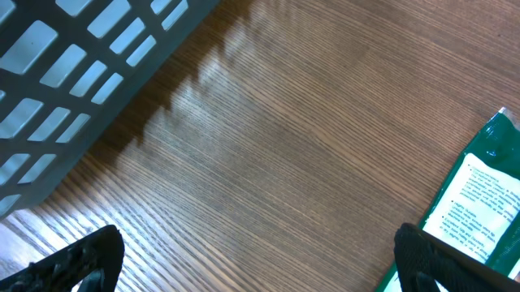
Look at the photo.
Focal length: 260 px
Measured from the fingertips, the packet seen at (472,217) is 19.8 cm away.
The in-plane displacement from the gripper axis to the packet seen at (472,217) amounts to 16.5 cm right and 6.7 cm down.
